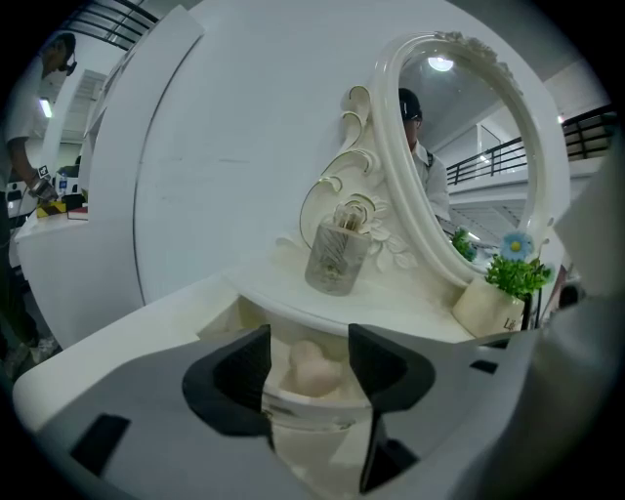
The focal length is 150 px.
(1) What's the straight distance from the surface at [348, 214] over to the surface at [236, 257]?
Solution: Roughly 28.7 centimetres.
(2) Give the pixel coordinates of the open drawer.
Solution: [223, 316]
